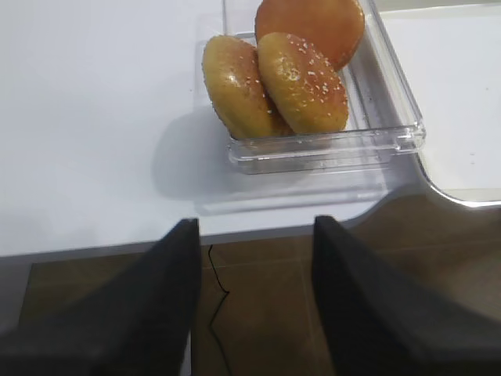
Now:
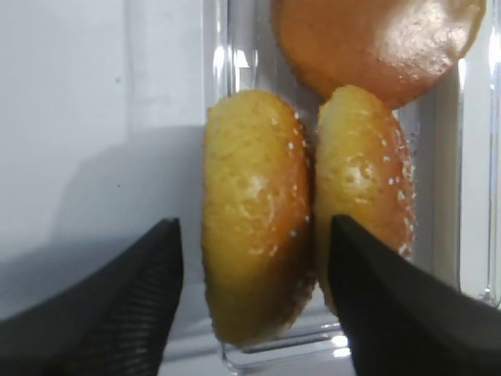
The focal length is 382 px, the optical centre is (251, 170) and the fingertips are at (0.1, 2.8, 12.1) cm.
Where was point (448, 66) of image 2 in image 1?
[355, 30]
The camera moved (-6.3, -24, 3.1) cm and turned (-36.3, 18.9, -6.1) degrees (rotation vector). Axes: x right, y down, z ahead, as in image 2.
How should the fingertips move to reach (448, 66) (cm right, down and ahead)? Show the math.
Match in image 1: (355, 30)
Lens distortion: small
Without the rotation = (355, 30) rotated by (36.3, -18.9, 6.1) degrees = (286, -362)
Disparity in y = -362 - 66 = -428 px
Pixels from centre = -362 - 170 = -532 px
Depth = (focal length * move down - pixels from centre * move ahead) / disparity = (382 * (-24) - (-532) * 3.1) / (-428) = (-9168 - (-1649.2)) / (-428) = -7518.8 / (-428) = 17.6 cm
Right of the camera = (x - centre x) * depth / focal length = (448 - 251) * 17.6 / 382 = 9.1 cm
Down from the camera = (y - centre y) * depth / focal length = (66 - 170) * 17.6 / 382 = -4.8 cm
Offset = (right, down, depth) - fingertips = (9.1, -4.8, 17.6) - (0.1, 2.8, 12.1) = (9.0, -7.6, 5.5) cm
Between the fingers? no
